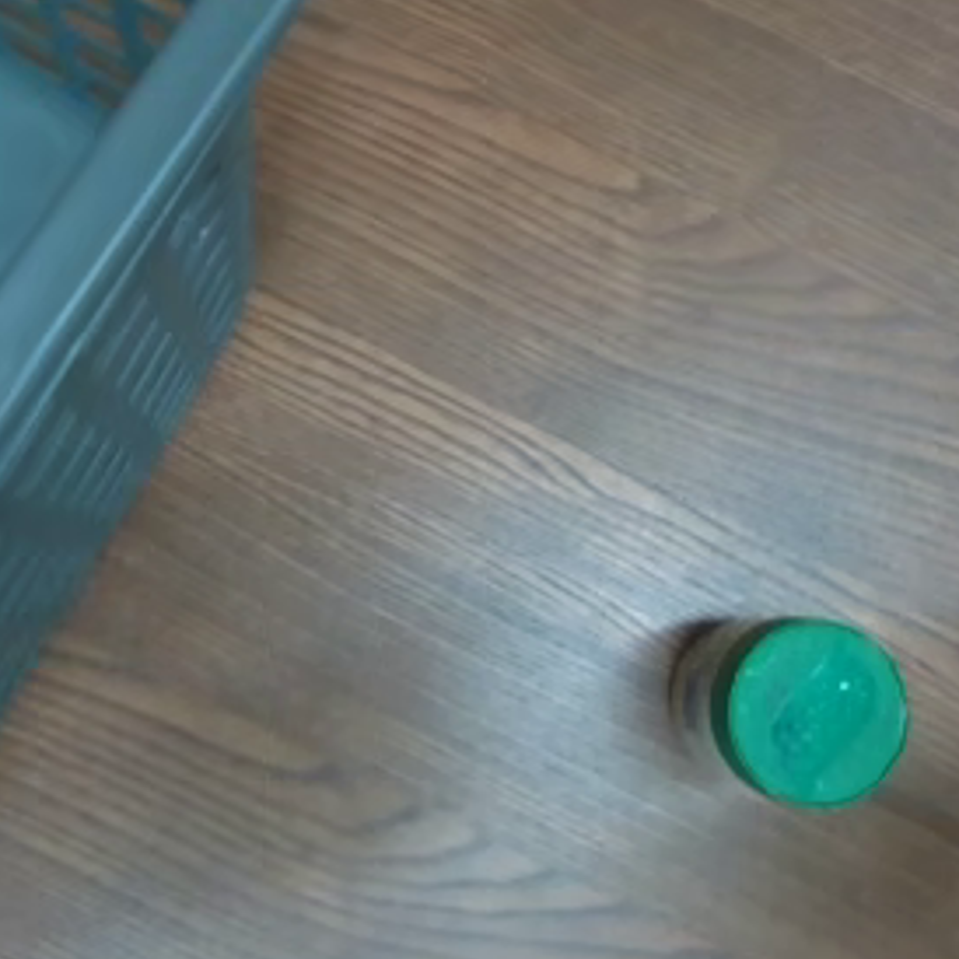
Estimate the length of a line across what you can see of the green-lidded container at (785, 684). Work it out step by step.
Physical size ≈ 6.3 cm
Opposite edges: (791, 621), (791, 803)
Apparent size = 803 - 621 = 182 px
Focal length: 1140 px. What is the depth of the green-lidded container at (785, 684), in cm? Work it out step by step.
Distance from the camera = focal length * physical size / apparent size = 1140 * 6.3 / 182 = 39.5 cm
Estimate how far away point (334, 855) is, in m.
0.458
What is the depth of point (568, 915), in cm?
46.3
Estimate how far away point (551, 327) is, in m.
0.488
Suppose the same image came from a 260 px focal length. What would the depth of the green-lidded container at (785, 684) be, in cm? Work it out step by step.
Distance from the camera = focal length * physical size / apparent size = 260 * 6.3 / 182 = 9.0 cm
